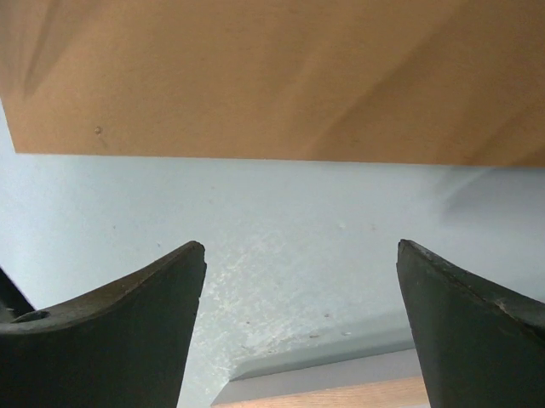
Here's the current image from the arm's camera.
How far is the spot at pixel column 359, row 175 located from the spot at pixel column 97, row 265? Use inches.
Looks like 8.1 inches.
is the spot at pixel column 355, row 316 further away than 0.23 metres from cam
No.
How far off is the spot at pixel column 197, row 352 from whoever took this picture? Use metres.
Its depth is about 0.250 metres.
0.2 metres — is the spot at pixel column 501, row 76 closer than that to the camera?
Yes.
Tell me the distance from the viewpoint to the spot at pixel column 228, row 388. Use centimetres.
The spot at pixel column 228, row 388 sits about 23.8 centimetres away.
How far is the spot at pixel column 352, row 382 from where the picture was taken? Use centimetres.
Depth: 18.5 centimetres.
